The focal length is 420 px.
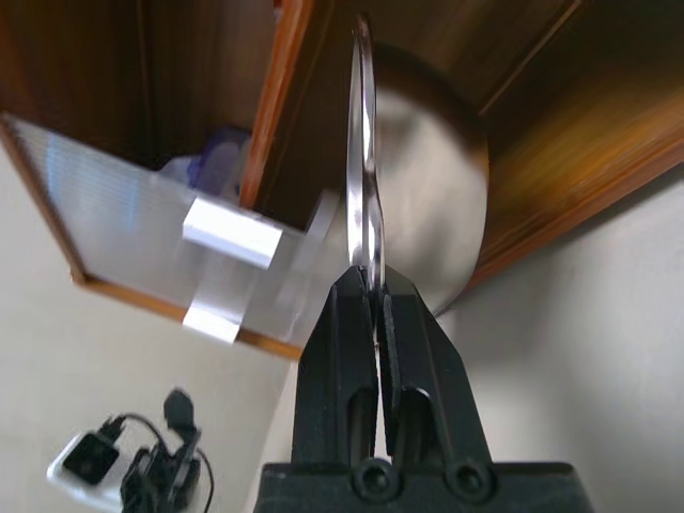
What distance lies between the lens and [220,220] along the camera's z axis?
262 mm

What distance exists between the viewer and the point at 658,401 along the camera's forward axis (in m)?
0.150

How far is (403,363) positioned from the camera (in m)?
0.072

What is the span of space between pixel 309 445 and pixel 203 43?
44.4 centimetres

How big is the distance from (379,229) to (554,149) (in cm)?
17.2

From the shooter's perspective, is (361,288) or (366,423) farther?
(361,288)

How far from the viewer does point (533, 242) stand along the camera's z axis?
0.735 ft

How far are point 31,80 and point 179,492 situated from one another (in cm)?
36.7

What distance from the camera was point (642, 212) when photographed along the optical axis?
0.568ft

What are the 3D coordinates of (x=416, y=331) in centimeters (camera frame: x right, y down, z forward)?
(1.5, 1.4, 7.8)

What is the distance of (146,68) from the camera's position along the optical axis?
44.8 centimetres

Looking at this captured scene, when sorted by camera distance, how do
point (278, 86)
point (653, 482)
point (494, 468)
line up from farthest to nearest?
point (278, 86), point (653, 482), point (494, 468)

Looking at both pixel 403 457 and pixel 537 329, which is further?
pixel 537 329

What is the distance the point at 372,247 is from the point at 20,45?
0.921 ft

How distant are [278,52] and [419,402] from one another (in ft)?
0.537

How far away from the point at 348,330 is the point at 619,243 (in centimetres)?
16.0

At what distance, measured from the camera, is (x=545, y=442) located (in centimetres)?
19.2

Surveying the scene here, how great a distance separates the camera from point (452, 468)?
5.8 cm

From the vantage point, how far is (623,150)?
0.184 m

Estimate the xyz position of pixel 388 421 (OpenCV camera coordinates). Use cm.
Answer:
(0.9, 2.8, 7.1)

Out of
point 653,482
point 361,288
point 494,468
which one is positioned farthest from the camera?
point 653,482

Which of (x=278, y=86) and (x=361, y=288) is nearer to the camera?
(x=361, y=288)

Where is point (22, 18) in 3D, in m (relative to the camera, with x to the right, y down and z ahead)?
(-0.184, -0.139, 0.245)
